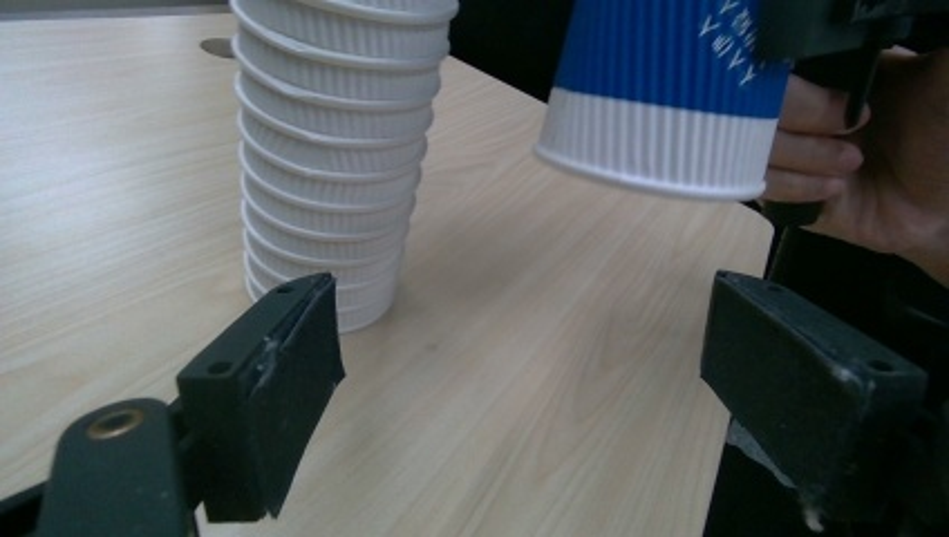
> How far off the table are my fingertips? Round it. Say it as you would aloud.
twelve centimetres
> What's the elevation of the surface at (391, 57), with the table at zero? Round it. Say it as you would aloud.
fourteen centimetres
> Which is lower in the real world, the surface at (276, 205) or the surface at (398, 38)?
the surface at (276, 205)
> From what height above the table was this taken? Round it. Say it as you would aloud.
twenty centimetres
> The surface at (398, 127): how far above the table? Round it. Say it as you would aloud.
eleven centimetres
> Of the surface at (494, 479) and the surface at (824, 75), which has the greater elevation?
the surface at (824, 75)
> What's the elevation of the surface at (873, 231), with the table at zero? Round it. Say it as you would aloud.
eleven centimetres
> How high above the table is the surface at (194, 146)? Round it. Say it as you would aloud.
zero centimetres
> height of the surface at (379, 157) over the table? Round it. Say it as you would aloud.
ten centimetres
